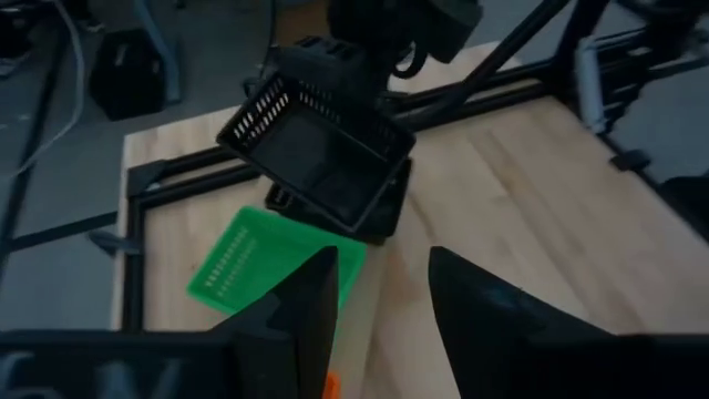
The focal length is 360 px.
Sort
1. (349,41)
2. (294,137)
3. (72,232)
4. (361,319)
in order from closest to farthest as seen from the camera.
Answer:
(349,41) < (294,137) < (361,319) < (72,232)

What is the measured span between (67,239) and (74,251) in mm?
84

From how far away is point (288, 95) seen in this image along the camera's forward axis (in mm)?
348

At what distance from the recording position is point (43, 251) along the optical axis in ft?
4.981

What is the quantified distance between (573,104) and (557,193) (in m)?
0.207

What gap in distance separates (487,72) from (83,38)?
3.056 metres

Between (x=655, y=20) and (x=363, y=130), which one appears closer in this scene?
(x=363, y=130)

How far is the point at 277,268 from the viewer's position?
1.399 feet

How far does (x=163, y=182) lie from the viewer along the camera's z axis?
559 millimetres

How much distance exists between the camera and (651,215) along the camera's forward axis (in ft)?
1.636

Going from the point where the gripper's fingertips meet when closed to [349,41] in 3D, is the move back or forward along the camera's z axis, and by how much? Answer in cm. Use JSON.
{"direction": "forward", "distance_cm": 17.0}

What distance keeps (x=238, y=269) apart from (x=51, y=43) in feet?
10.231

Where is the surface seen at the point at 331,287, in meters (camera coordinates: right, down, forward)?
(-0.006, 0.021, 0.088)

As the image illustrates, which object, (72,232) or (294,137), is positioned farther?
(72,232)

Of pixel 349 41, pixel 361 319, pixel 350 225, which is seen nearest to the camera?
pixel 349 41

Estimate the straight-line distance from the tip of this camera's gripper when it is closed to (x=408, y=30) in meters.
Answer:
0.227

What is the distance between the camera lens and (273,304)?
2.71 inches

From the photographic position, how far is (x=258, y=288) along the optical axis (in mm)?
411

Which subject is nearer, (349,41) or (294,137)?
(349,41)

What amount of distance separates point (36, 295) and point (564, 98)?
1.887m

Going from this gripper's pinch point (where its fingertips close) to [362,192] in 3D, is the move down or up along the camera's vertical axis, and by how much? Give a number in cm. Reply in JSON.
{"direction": "up", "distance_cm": 2.9}

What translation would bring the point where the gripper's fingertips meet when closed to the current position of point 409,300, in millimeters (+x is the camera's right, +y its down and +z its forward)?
(55, 102, 334)

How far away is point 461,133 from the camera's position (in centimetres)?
60.8

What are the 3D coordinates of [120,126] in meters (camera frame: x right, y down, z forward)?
(-1.293, -0.418, 1.943)

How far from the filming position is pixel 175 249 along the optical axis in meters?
0.499

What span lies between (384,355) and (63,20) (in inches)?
133.71

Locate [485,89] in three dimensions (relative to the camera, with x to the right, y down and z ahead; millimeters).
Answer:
(236, -209, 656)
